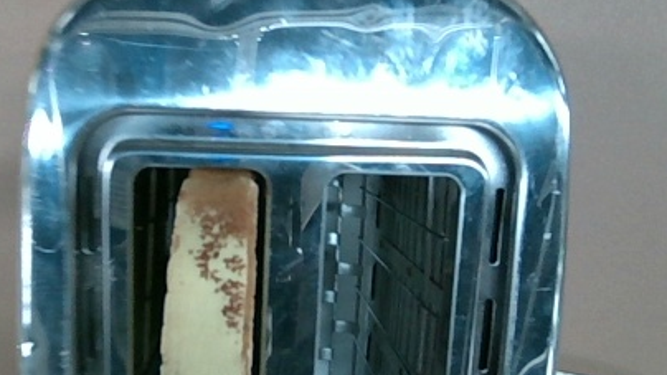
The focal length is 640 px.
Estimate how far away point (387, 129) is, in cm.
16.8
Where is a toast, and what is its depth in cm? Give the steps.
Position in the image: (208, 318)
Edge pixels: (163, 313), (252, 318)
Size in pixels = √((252 − 163)² + (318 − 313)²) = 89 px
Actual size ≈ 1.8 cm
Distance = focal length × actual size / size in pixels = 640 × 1.8 / 89 = 12.9 cm
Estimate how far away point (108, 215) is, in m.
0.172
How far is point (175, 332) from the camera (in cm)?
12.9
